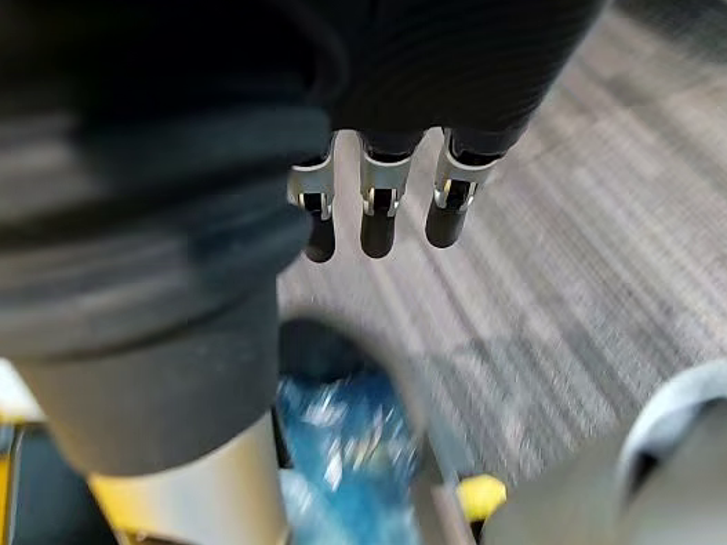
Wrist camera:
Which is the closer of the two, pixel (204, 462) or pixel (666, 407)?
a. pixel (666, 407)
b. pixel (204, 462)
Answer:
b
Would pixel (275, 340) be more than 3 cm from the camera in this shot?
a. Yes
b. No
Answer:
a
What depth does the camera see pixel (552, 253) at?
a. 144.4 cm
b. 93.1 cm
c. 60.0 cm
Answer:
c
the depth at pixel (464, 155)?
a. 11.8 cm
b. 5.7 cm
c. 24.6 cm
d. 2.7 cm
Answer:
a
